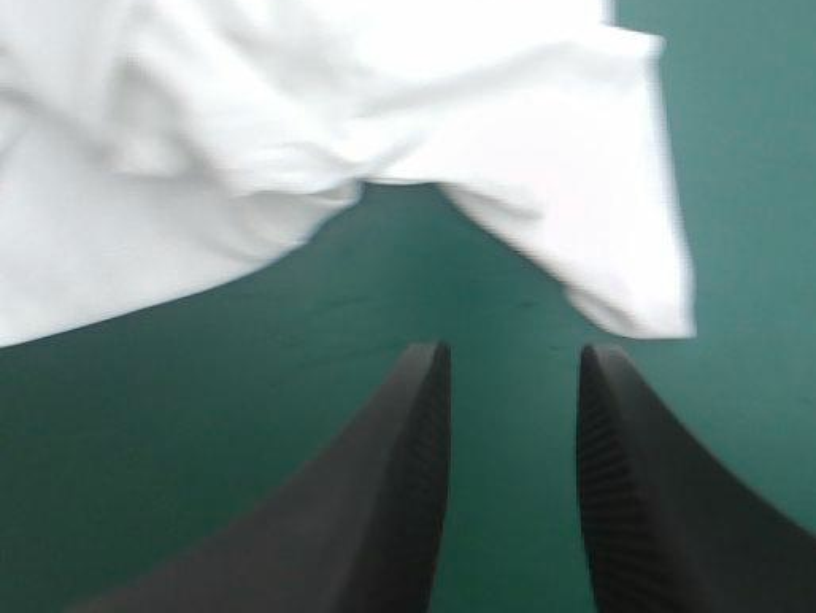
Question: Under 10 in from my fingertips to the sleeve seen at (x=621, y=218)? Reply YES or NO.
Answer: YES

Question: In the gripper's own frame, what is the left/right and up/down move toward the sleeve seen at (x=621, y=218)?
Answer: 1.5 in right and 1.1 in down

